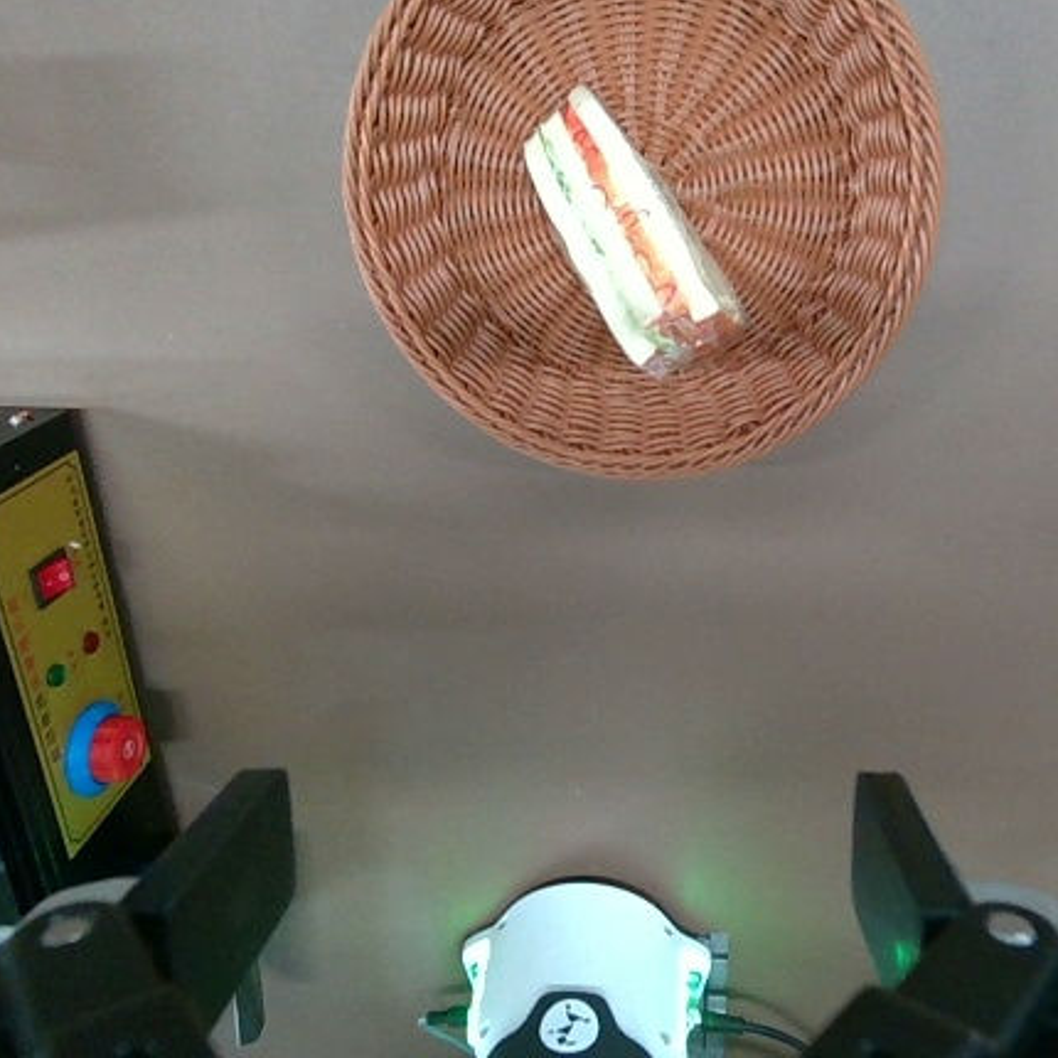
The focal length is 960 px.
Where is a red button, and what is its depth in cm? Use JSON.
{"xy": [119, 749], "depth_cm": 61.3}
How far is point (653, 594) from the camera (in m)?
0.61
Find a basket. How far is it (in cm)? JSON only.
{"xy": [451, 348], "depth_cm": 51.4}
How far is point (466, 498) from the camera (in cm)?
59.5
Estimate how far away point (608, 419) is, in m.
0.54
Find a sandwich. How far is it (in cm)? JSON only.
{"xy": [633, 247], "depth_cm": 43.1}
